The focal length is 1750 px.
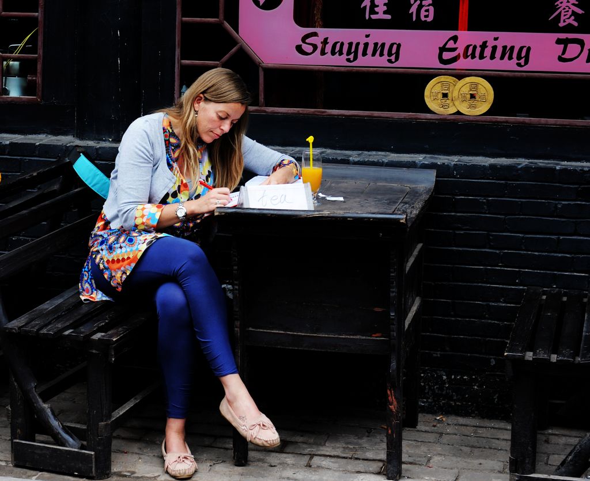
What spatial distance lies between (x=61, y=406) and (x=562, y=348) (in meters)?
3.00

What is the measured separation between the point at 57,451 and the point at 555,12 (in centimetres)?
305

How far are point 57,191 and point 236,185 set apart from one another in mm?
919

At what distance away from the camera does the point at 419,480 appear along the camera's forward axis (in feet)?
23.3

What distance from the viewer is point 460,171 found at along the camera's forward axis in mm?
8179

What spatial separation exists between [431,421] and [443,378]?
0.23 meters

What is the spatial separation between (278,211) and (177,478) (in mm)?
1273

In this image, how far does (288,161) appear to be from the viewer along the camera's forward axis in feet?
26.3

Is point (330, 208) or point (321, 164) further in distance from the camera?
point (321, 164)

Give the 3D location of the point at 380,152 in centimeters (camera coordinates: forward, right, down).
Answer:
(849, 41, -42)

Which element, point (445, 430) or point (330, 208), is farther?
point (445, 430)

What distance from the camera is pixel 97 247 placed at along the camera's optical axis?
732 centimetres

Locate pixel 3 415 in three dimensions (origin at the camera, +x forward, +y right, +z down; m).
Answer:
(8.33, -1.38, 0.83)

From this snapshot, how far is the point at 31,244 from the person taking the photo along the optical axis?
292 inches

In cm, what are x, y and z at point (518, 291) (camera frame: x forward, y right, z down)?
(824, 105, 24)

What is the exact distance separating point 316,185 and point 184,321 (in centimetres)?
84

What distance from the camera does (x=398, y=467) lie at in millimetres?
7049

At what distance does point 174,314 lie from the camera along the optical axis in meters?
6.98

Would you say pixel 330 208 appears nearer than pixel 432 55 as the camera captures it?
Yes

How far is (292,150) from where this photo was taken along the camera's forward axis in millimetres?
8561

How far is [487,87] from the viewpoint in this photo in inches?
323
